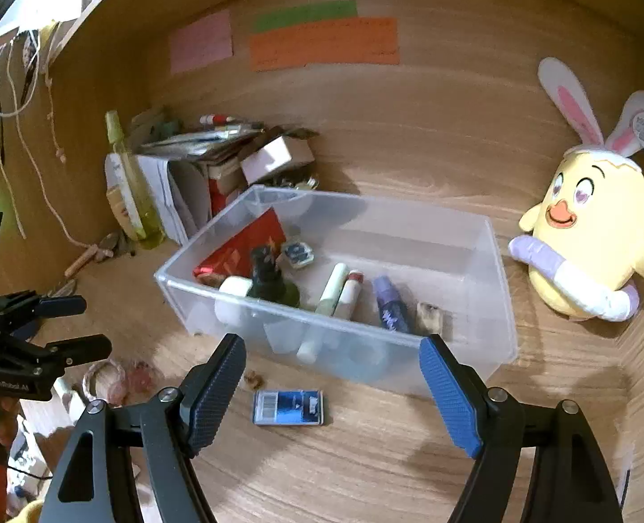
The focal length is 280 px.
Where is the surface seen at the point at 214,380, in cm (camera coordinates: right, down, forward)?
(-3.5, 3.8, 7.9)

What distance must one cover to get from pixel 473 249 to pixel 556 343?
135mm

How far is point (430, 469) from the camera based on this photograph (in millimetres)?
135

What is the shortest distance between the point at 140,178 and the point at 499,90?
1.562 feet

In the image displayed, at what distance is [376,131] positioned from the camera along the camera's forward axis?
32.2cm

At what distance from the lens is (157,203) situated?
34.4cm

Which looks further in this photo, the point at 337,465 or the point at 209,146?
the point at 209,146

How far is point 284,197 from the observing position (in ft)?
0.98

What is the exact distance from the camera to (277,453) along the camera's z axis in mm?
155

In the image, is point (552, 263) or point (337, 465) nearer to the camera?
point (337, 465)

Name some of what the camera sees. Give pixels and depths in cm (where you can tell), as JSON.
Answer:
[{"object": "yellow bunny-eared plush", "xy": [591, 240]}, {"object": "dark bottle", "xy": [269, 280], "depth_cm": 17.8}, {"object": "small blue box", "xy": [289, 408], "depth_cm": 17.7}, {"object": "clear plastic bin", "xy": [492, 258]}]

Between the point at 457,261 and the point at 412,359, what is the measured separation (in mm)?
164

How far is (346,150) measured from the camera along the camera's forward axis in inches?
13.94

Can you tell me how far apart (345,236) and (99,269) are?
392 mm

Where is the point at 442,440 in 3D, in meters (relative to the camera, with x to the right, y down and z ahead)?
(0.084, 0.126, 0.150)

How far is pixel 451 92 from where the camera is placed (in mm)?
253

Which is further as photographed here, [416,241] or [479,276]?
[416,241]

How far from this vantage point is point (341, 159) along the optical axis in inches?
14.37
